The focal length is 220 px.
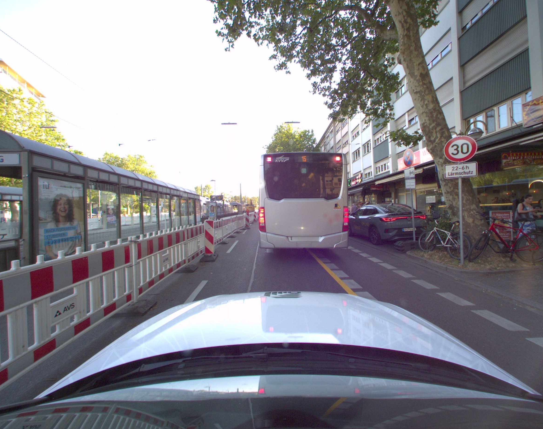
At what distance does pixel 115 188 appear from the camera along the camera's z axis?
895cm

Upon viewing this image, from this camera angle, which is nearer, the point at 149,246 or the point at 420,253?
the point at 149,246

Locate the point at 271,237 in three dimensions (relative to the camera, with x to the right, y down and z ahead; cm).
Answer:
(2, 61, 623)

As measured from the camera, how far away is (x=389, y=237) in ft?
26.4

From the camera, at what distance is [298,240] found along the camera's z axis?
20.3 ft

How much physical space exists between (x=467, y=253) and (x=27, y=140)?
10169 mm

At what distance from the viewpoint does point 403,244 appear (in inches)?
280

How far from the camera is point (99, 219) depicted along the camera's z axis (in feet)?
9.88

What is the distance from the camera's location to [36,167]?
4.67 metres

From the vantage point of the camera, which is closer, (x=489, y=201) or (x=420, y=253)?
(x=420, y=253)

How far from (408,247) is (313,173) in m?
4.05

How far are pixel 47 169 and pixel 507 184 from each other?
23733mm

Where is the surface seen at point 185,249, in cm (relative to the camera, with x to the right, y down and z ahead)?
(-211, 85, 568)

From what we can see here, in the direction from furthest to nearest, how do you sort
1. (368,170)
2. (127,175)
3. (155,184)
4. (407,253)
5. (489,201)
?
1. (368,170)
2. (489,201)
3. (155,184)
4. (127,175)
5. (407,253)

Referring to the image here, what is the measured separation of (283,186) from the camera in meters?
6.16

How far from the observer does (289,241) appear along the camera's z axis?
6.16 m

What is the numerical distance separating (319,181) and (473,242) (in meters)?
3.89

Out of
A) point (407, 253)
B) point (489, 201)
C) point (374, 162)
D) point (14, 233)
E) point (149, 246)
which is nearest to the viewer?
point (149, 246)

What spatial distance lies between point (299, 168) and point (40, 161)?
18.5 feet

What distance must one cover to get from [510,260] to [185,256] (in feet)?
25.1

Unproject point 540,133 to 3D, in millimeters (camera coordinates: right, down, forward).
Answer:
(8048, -2385, 6325)

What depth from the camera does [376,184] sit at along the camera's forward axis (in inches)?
690

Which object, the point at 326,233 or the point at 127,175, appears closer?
the point at 326,233
